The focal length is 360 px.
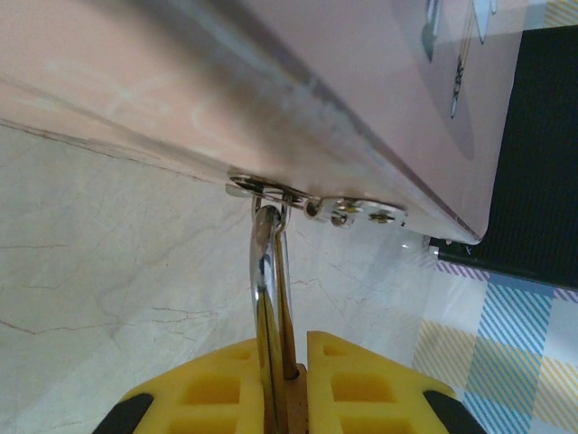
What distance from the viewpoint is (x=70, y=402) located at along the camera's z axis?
0.10 m

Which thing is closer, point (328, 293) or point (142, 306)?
point (142, 306)

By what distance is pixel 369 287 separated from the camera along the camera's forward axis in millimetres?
311

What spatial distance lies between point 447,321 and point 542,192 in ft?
0.94

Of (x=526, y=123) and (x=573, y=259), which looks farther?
(x=526, y=123)

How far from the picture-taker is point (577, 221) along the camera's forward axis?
37.0cm

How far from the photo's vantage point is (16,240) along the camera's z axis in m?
0.09

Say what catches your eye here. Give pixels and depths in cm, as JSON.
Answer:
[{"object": "silver shackle", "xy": [264, 289], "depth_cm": 6.7}]

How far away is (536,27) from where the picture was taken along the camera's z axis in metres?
0.54

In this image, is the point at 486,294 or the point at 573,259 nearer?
the point at 573,259

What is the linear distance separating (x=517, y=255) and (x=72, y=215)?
0.44 m

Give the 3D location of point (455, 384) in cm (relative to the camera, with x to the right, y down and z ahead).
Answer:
(27.4, 26.6, 56.1)

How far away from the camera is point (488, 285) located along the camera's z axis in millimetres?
579

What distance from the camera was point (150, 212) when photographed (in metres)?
0.12

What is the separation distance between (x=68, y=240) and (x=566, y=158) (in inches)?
18.54

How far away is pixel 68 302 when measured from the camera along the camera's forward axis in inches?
3.86

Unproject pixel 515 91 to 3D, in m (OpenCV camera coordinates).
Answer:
(0.276, -0.151, 0.419)

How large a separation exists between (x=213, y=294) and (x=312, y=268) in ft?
0.27
